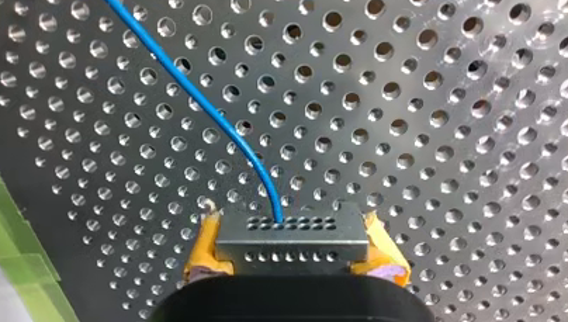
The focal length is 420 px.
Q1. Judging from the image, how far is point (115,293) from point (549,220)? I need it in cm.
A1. 28.3cm.

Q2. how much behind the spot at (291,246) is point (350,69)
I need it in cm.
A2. 9.2cm.

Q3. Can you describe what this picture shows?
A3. A gripper with orange-yellow material on its fingers is at a grey block with rows of holes, where a thin cable ends, in front of a perforated metal sheet.

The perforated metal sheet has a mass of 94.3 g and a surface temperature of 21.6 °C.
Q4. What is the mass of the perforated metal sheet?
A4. 94.3 g

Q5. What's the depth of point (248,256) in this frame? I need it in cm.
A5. 12.2cm.

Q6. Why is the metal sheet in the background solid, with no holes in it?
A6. It isn't solid; it's covered in round holes.

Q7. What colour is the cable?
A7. The cable is blue.

